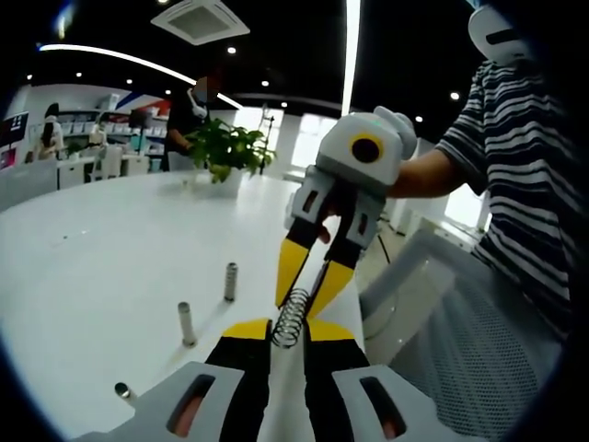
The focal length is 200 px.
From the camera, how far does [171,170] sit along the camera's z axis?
1206mm

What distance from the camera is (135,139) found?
2.604 metres

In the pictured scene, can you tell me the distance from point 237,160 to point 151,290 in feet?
2.068

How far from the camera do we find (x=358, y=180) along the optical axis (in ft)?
0.561

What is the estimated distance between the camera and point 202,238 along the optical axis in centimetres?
39.4

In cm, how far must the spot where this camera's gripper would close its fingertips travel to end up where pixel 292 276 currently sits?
3.1

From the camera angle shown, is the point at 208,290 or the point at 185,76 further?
the point at 185,76

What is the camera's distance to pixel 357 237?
15.5 centimetres

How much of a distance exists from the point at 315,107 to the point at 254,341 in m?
5.446

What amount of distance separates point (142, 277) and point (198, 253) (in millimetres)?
126

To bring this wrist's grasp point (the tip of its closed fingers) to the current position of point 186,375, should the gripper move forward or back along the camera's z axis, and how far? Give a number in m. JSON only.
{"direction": "back", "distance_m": 0.070}

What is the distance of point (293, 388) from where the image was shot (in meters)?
0.144

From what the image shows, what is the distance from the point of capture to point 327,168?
0.178 m

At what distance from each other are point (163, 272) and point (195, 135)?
2.166 feet

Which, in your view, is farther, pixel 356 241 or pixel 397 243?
pixel 397 243

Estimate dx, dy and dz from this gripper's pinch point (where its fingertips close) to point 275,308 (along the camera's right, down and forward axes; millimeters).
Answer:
(-26, 52, 141)

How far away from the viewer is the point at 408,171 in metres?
0.256

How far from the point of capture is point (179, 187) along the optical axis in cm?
78.0

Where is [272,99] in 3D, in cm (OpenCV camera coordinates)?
(-48.9, -335.6, 427.2)

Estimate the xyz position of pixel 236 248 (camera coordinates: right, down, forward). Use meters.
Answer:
(-0.114, 0.040, 0.395)

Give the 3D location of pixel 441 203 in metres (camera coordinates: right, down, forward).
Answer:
(3.286, -0.565, 3.335)

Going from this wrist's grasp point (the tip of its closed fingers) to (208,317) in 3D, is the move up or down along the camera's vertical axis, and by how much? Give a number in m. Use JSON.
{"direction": "down", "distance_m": 0.050}

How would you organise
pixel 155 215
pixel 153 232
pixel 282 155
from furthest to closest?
pixel 282 155
pixel 155 215
pixel 153 232

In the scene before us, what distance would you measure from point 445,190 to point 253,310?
389mm

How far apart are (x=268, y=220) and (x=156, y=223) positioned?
1.099 feet

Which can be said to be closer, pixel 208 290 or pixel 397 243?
pixel 208 290

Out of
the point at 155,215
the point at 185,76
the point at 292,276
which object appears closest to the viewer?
the point at 292,276
